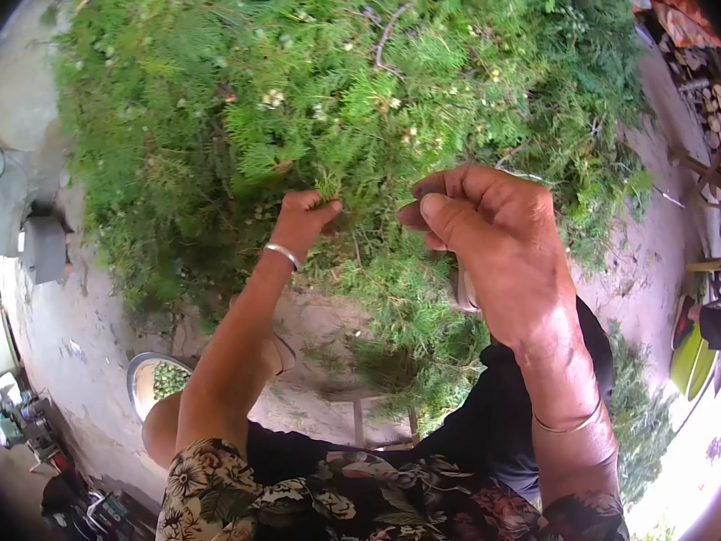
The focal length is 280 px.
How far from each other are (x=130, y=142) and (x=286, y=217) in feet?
1.223

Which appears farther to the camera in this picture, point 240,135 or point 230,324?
point 240,135

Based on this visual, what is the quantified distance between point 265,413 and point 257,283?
0.580 meters

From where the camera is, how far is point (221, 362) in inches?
9.76

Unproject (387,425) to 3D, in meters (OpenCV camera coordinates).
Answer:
(0.075, 0.423, 0.673)

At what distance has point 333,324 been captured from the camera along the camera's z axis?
2.180 ft

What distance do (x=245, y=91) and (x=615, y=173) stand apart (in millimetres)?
972

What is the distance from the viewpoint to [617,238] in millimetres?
559

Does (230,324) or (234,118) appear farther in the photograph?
(234,118)

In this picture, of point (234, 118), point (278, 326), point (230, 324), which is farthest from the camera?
point (278, 326)

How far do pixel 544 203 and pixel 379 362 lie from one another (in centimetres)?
59.9

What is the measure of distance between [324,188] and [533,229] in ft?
0.974

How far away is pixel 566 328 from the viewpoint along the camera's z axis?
11.0 cm

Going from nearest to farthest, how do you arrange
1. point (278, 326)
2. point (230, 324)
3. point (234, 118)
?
point (230, 324)
point (234, 118)
point (278, 326)

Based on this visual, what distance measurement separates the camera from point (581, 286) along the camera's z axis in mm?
595

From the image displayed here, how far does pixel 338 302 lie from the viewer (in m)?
0.655

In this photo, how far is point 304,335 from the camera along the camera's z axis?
67.8 centimetres

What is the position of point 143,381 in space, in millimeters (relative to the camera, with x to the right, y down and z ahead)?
(-678, 356, 619)

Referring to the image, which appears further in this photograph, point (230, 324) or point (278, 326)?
point (278, 326)

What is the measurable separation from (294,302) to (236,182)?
0.335m

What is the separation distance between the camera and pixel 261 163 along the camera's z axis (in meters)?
0.386

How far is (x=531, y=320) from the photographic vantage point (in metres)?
0.112

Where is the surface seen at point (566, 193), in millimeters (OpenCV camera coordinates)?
(508, -182, 523)
